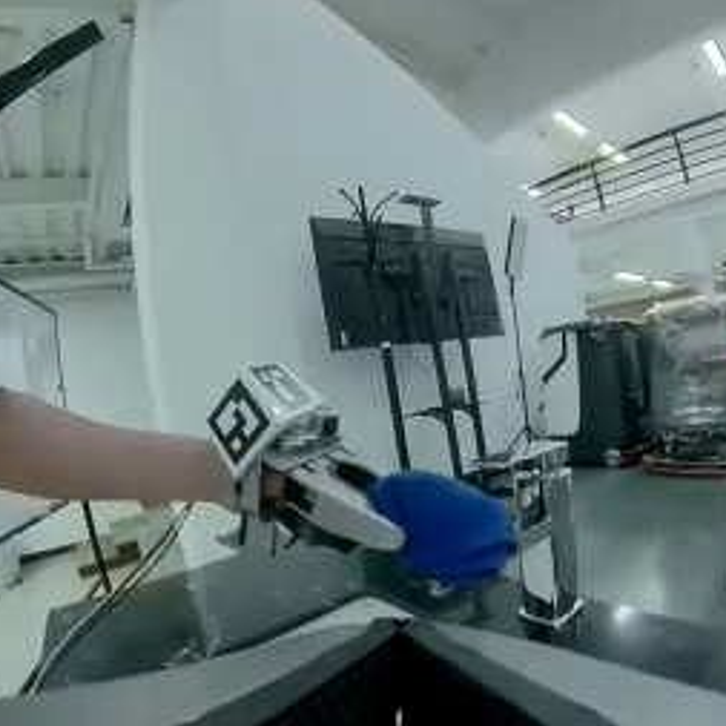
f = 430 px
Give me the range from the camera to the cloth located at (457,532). 29.3 centimetres
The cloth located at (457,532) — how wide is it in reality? 7.3 centimetres
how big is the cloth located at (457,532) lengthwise 11.4 centimetres
